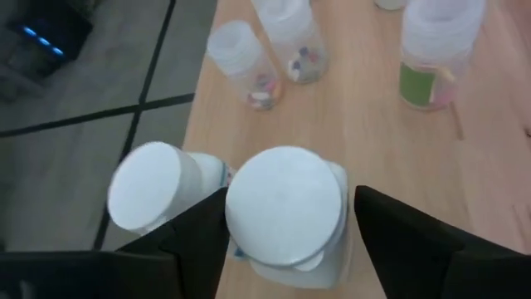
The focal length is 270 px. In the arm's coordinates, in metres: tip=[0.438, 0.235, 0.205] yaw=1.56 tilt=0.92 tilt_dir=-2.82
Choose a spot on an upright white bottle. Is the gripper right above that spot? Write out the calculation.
Upright white bottle: at (285, 208)
Spot straight below the gripper: (292, 199)
Offset right in the picture ~ 0.003 m
Offset up in the picture ~ -0.010 m
Picture right, in the arm's axes = (cos(yaw), sin(yaw)) = (cos(1.56), sin(1.56)) = (0.011, 1.000)
Picture up, in the arm's axes = (-sin(yaw), cos(yaw)) = (-1.000, 0.011)
Move = offset right * picture right + offset up * picture up = 0.003 * (0.011, 1.000) + (-0.010) * (-1.000, 0.011) = (0.010, 0.003) m
New position = tip + move = (0.438, 0.235) + (0.010, 0.003) = (0.448, 0.238) m
Length of the move = sqrt(0.010**2 + 0.003**2) = 0.010 m
Lined up (within 0.02 m)? 0.010 < 0.02, so yes
